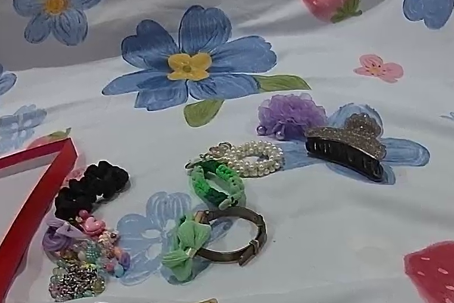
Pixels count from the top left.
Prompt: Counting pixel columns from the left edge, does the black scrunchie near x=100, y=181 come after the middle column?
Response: No.

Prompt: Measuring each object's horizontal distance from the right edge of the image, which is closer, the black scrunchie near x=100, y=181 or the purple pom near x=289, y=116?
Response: The purple pom.

